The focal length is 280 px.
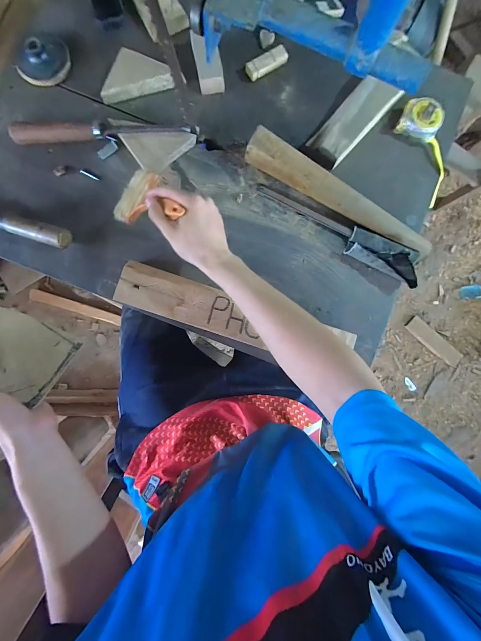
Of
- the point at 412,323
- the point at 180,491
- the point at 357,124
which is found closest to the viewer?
the point at 180,491

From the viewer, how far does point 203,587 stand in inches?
8.49

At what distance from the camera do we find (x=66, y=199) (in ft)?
1.577

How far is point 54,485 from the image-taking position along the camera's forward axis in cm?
34.1

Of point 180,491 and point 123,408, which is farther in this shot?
point 123,408

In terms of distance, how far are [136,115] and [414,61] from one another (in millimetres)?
451

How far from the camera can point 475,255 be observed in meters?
1.328

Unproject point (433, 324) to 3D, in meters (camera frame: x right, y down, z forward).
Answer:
(0.944, 0.021, 1.349)

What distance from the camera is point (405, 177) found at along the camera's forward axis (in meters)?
0.522

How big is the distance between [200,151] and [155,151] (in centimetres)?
8.5

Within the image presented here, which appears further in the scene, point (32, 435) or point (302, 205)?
point (302, 205)

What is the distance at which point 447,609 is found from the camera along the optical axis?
0.149 meters

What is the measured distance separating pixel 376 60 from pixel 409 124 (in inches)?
11.73

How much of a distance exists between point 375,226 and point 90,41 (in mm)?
598

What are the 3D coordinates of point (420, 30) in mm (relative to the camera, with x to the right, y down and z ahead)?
(511, -821, 781)

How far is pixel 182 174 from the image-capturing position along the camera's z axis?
0.492m

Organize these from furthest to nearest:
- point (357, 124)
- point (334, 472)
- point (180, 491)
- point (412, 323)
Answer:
1. point (412, 323)
2. point (357, 124)
3. point (180, 491)
4. point (334, 472)

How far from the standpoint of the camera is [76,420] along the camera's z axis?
3.439ft

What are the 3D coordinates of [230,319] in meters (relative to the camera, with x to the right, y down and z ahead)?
(-0.017, -0.002, 0.453)

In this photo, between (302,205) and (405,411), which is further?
(405,411)

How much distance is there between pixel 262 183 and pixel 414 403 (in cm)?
128.8

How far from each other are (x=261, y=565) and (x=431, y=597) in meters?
0.116

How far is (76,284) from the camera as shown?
0.478 meters
